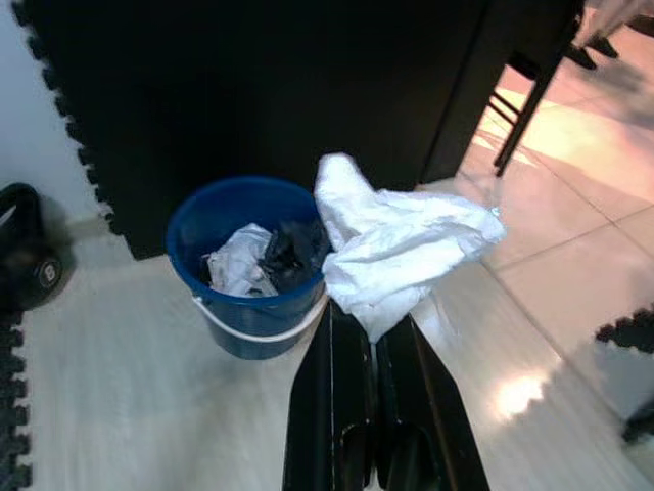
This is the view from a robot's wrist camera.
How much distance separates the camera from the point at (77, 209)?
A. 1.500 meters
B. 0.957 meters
B
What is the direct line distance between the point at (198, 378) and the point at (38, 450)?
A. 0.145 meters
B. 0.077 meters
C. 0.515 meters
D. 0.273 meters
D
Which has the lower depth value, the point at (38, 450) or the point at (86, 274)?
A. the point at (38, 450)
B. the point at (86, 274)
A
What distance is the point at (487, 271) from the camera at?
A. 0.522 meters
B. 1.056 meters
B
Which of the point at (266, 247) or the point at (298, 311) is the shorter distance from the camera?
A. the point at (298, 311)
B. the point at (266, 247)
A
